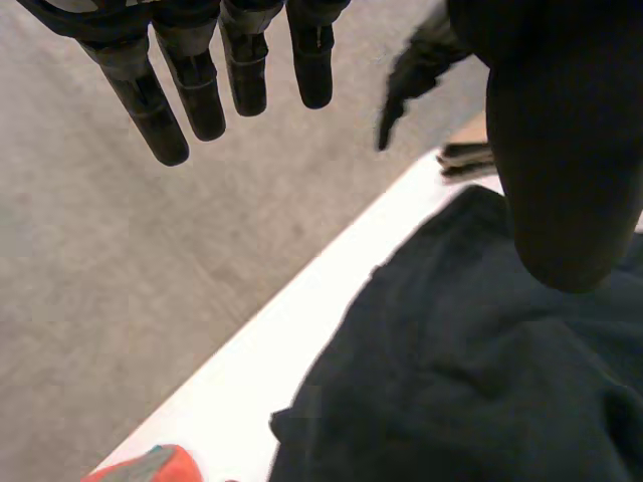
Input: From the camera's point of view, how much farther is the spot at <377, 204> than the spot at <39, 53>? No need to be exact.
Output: 31 cm.
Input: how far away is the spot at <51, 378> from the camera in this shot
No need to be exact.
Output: 62 cm.
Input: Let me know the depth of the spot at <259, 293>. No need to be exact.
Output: 81 cm.
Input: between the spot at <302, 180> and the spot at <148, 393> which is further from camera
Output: The spot at <302, 180>.
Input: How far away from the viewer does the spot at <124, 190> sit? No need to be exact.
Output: 68 cm.
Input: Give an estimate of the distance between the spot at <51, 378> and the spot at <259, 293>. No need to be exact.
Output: 37 cm.
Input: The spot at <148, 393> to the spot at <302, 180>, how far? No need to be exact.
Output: 51 cm.
